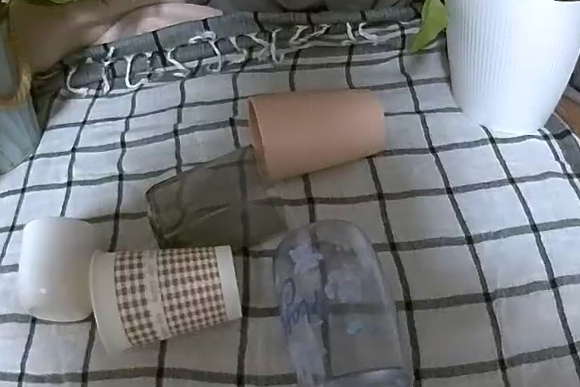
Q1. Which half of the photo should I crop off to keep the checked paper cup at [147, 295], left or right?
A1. Right.

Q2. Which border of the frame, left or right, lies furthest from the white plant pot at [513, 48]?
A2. Left.

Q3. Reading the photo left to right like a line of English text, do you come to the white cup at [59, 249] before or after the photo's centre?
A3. Before.

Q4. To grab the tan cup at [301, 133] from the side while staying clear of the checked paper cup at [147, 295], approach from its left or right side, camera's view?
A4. Right.

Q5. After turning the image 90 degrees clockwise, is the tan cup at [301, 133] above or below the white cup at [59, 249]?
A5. Below.

